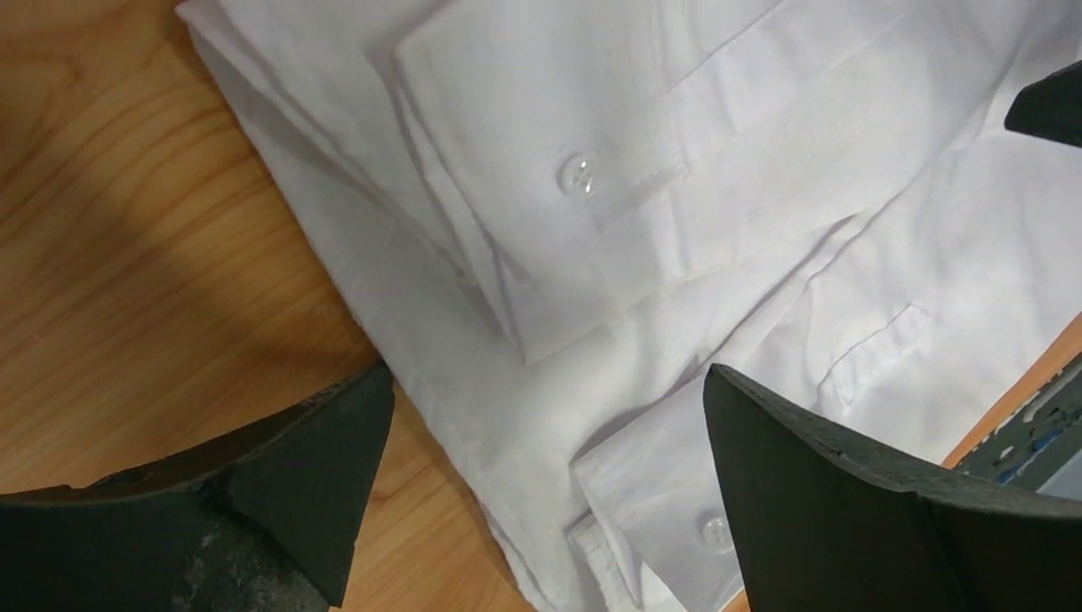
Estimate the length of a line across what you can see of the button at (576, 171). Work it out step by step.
Actual size ≈ 1.0 cm
Opposite edges: (576, 154), (576, 196)
Apparent size = 196 − 154 = 42 px
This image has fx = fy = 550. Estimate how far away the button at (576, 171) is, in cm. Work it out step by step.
Depth = focal length × actual size ÷ apparent size = 550 × 1.0 ÷ 42 = 13.1 cm
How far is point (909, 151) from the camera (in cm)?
18.6
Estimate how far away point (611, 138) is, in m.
0.140
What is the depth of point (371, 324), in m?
0.143
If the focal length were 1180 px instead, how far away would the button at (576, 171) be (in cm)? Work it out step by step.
Depth = focal length × actual size ÷ apparent size = 1180 × 1.0 ÷ 42 = 28.1 cm
